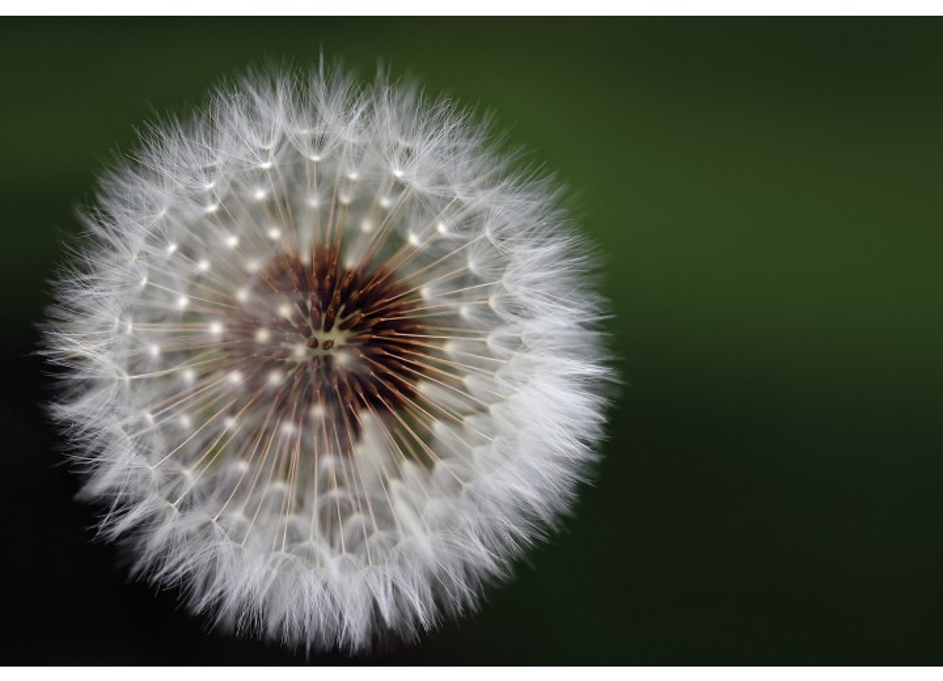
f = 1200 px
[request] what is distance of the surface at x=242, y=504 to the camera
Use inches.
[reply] 3.6
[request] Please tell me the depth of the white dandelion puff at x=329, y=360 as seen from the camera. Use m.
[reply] 0.094
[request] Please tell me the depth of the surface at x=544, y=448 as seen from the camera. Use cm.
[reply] 9.4
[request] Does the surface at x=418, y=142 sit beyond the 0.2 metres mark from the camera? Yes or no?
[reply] No.
